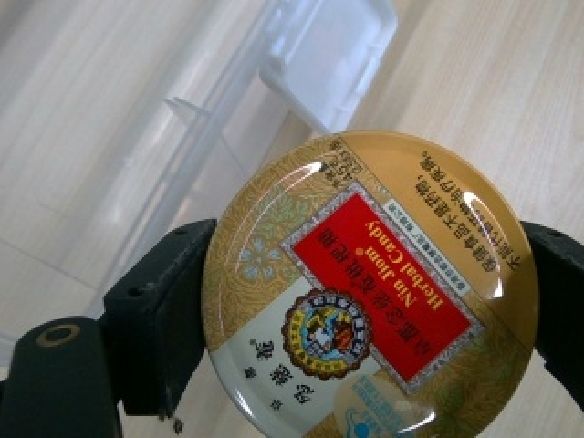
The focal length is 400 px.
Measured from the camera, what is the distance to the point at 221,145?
0.237 metres

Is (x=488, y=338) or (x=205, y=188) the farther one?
(x=205, y=188)

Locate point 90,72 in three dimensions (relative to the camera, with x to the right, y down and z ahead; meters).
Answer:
(-0.120, -0.088, 0.248)

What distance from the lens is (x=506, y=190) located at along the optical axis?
222 mm

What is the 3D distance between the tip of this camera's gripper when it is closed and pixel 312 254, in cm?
3.8

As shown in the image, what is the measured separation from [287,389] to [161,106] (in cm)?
20.8

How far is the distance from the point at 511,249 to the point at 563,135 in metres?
0.201

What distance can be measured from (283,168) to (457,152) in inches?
7.13

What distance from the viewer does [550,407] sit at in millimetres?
204

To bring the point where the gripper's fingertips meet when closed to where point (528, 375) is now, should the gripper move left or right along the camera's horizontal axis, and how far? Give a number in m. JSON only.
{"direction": "right", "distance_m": 0.111}

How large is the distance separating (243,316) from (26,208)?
215mm

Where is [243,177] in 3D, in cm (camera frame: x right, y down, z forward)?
(-2.7, -2.4, 23.3)

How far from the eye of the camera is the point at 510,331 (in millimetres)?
73

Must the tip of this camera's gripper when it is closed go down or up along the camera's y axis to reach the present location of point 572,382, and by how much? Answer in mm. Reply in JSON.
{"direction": "down", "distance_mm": 24}

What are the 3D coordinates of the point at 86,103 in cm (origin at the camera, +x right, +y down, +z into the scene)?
(-12.1, -6.9, 24.5)

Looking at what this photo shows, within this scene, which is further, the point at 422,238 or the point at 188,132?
the point at 188,132

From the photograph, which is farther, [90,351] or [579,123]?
[579,123]

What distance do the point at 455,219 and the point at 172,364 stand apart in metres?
0.059

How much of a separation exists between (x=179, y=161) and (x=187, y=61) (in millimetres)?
63

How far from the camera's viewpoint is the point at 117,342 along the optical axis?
2.66 inches

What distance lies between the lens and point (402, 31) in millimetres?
240

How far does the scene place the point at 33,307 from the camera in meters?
0.229

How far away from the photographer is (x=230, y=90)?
0.792 ft

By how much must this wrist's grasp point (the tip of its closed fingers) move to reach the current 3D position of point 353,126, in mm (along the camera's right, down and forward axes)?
(17, -62, 121)

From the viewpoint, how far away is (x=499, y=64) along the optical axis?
234 mm
